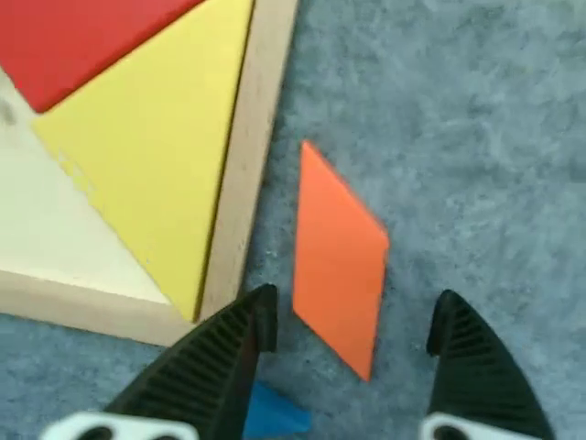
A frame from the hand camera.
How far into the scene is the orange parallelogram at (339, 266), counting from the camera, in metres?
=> 0.113 metres
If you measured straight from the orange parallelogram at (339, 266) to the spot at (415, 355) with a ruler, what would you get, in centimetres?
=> 4.4 centimetres
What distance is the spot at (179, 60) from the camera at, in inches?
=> 3.8 inches
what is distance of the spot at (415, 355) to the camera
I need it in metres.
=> 0.131 metres
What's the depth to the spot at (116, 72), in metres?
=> 0.097 metres
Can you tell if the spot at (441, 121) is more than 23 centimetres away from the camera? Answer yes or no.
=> no
